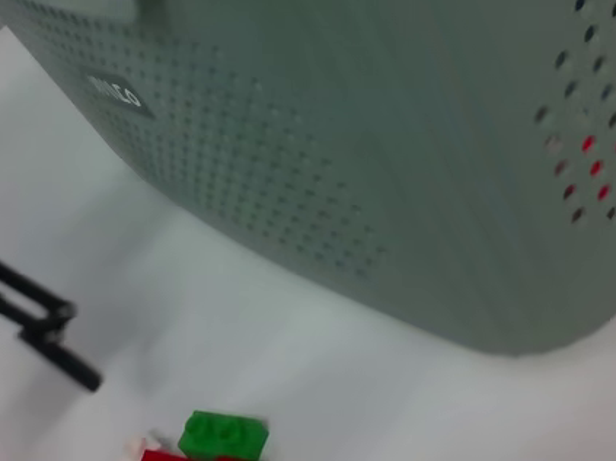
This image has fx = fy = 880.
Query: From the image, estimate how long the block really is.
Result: about 0.033 m
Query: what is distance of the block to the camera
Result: about 0.329 m
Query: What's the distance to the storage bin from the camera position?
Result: about 0.221 m
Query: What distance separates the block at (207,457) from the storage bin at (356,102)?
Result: about 0.170 m
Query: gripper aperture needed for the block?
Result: about 0.016 m
